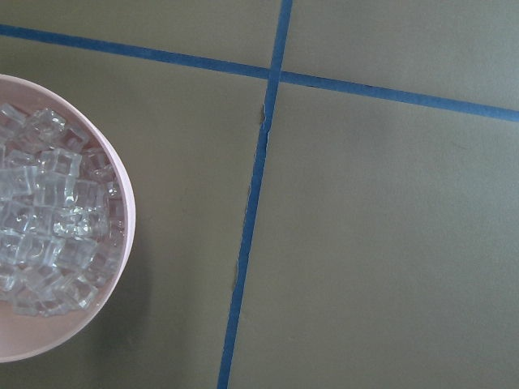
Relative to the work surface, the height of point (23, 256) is 6.3 cm.
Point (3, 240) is 6.4 cm above the work surface.
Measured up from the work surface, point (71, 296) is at 5.8 cm.
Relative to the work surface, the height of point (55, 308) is 5.6 cm.
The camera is 35.2 cm above the work surface.
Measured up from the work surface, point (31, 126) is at 4.8 cm.
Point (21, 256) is 6.2 cm above the work surface.
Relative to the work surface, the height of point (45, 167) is 5.4 cm.
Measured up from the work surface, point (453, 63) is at 0.0 cm.
